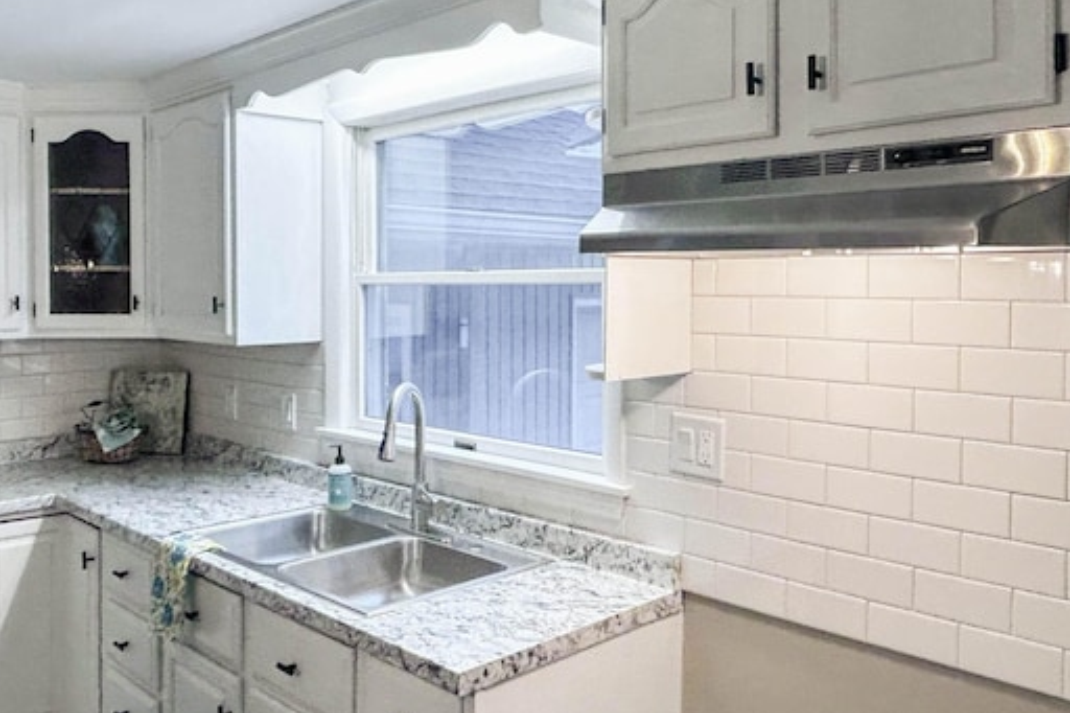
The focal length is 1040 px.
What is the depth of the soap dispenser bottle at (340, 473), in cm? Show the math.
Opposite edges: (340, 445), (340, 510)
True span: about 18.0 cm
Span in the image = 510 - 445 = 65 px
Distance = focal length * true span / span in the image = 1040 * 18.0 / 65 = 288.0 cm
